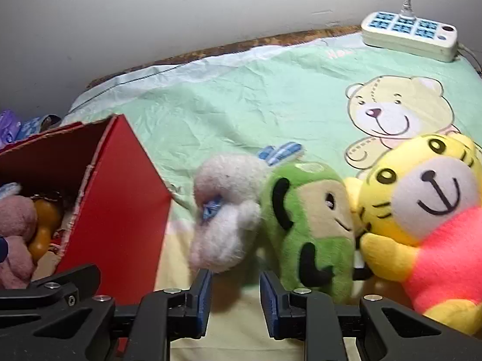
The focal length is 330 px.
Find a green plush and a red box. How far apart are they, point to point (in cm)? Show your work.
Green plush: at (304, 202), depth ≈ 24.2 cm
Red box: at (99, 163), depth ≈ 24.6 cm
Difference across the image ≈ 16.6 cm
Depth difference = 24.6 − 24.2 = 0.4 cm
Distance = √(difference across the image² + depth difference²) = √(16.6² + 0.4²) = 16.6 cm
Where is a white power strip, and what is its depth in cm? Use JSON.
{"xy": [424, 37], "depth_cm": 41.5}
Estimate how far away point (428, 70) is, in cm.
40.8
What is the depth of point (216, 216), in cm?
28.0
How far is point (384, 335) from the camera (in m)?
0.066
